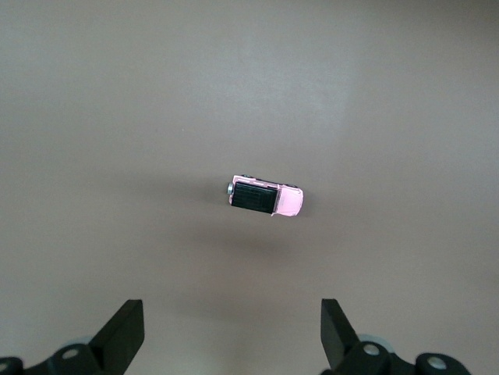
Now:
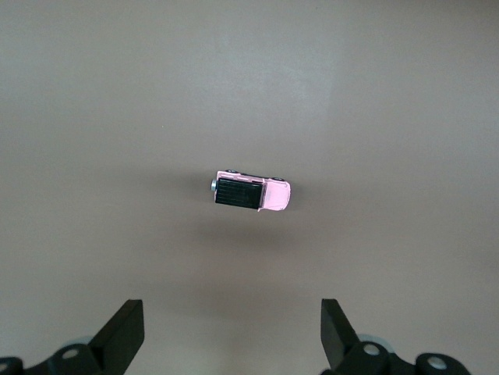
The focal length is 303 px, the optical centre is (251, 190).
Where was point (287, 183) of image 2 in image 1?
[300, 190]
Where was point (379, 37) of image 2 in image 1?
[393, 55]
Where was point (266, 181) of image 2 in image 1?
[280, 187]
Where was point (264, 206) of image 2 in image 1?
[278, 211]
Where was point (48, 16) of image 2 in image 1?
[81, 20]
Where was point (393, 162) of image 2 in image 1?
[402, 175]
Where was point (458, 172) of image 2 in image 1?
[463, 187]
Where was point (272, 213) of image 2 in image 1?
[284, 218]
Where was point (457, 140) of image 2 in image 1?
[464, 156]
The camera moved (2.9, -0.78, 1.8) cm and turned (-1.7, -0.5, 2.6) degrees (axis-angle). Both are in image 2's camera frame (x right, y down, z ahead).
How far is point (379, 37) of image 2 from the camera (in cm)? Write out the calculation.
In image 1: (393, 55)
Lens distortion: small
Corrected for the turn = (393, 55) rotated by (1.7, 0.5, -2.6) degrees = (392, 37)
Disparity in x = 392 - 379 = 13 px
Pixels from centre = 392 - 251 = 141 px
Depth = (focal length · move right - pixels from centre · move ahead) / disparity = (303 · 2.9 - 141 · 1.8) / 13 = (878.7 - 253.8) / 13 = 624.9 / 13 = 48.1 cm
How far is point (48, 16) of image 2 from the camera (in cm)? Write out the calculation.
In image 1: (81, 20)
Lens distortion: small
Corrected for the turn = (81, 20) rotated by (1.7, 0.5, -2.6) degrees = (74, 17)
Disparity in x = 74 - 48 = 26 px
Pixels from centre = 74 - 251 = -177 px
Depth = (focal length · move right - pixels from centre · move ahead) / disparity = (303 · 2.9 - (-177) · 1.8) / 26 = (878.7 - (-318.6)) / 26 = 1197.3 / 26 = 46.0 cm
